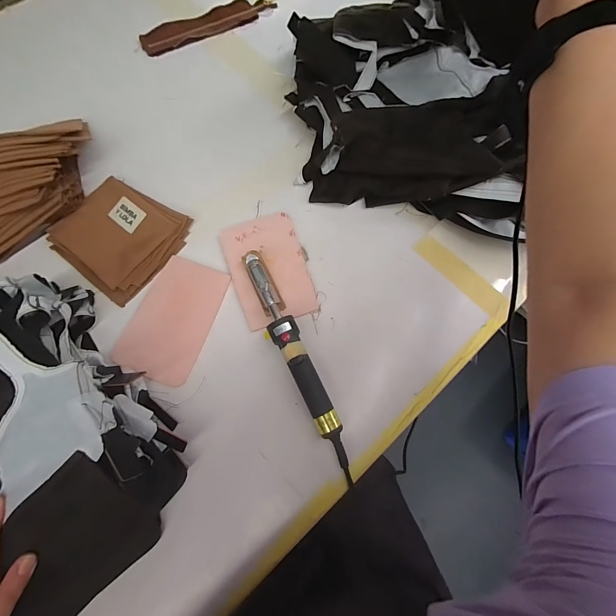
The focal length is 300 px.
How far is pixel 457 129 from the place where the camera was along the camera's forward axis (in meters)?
0.447

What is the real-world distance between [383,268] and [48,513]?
19.52 inches

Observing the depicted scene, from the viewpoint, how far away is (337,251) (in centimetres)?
48.2

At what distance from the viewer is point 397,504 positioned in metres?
0.574

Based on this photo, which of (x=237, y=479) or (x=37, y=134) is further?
(x=37, y=134)

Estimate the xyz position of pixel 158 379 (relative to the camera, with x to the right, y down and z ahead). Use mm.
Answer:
(-204, 97, 413)

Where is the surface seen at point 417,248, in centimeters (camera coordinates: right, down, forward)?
(17.2, -9.4, 47.7)

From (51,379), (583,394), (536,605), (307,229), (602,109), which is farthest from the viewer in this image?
(307,229)

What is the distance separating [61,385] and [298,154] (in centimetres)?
48.3

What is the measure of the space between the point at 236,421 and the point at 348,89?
0.535 meters

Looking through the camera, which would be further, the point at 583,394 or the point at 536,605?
the point at 583,394

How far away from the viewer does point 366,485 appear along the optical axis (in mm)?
578

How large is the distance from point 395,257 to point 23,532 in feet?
1.832

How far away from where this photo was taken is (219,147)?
559mm

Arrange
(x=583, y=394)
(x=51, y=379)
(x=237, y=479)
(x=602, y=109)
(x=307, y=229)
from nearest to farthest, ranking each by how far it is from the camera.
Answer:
(x=583, y=394) → (x=602, y=109) → (x=51, y=379) → (x=237, y=479) → (x=307, y=229)

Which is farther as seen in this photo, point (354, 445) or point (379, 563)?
point (379, 563)

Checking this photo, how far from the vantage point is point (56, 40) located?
0.815 metres

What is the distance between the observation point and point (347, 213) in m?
0.505

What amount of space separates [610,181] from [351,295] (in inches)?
11.67

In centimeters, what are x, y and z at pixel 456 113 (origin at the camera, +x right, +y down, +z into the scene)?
(22.1, -29.0, 45.5)

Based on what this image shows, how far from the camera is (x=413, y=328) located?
0.436 meters

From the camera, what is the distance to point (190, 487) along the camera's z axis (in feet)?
1.243

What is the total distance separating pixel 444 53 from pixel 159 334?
0.649 m
